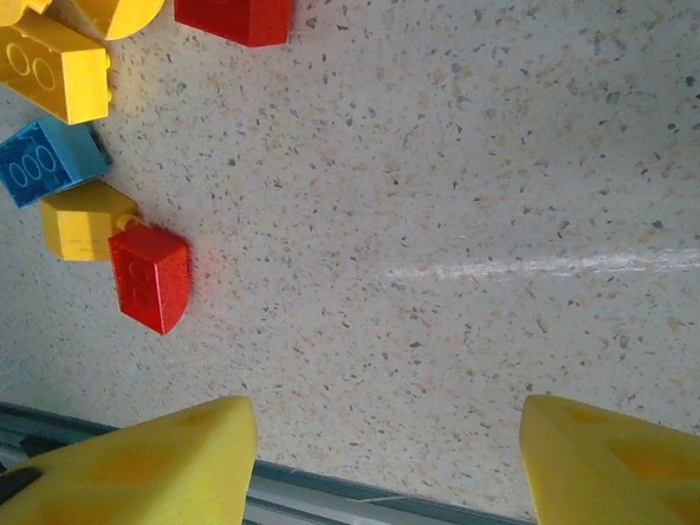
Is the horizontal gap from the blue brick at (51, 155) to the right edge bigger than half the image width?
Yes
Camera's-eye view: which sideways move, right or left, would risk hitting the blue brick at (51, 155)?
Left
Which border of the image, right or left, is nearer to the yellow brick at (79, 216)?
Left
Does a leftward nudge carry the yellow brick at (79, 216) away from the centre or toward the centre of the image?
Away from the centre
